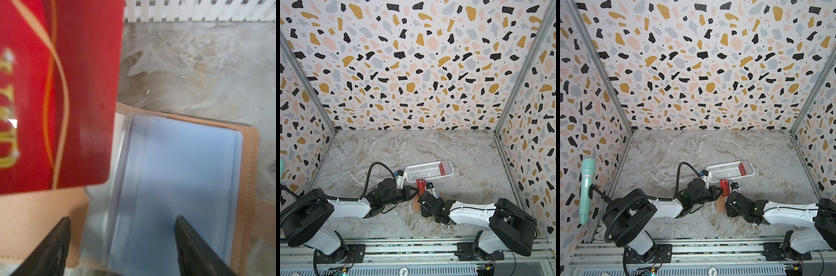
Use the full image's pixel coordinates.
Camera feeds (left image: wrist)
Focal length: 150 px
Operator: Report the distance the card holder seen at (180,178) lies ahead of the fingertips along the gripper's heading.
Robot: Around 0.015 meters to go.
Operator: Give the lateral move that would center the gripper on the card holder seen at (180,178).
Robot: 0.036 meters to the right, roughly.
